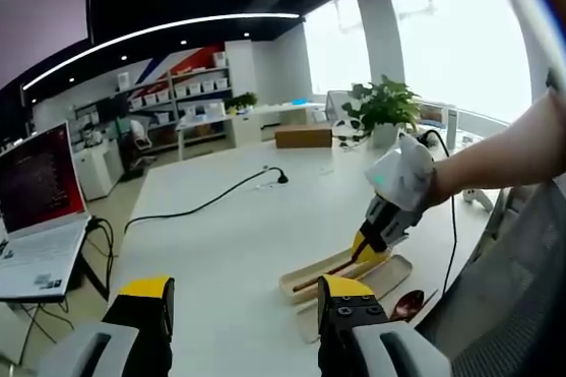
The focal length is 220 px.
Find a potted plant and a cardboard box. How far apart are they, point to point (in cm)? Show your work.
Potted plant: at (386, 107), depth ~ 87.2 cm
Cardboard box: at (289, 136), depth ~ 110.1 cm
Difference in the image plane ~ 48.9 cm
Depth difference = 110.1 - 87.2 = 22.9 cm
Straight-line distance = sqrt(difference in the image plane**2 + depth difference**2) = sqrt(48.9**2 + 22.9**2) = 54.0 cm
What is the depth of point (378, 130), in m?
0.941
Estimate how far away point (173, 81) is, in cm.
475.1
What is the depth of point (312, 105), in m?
3.235
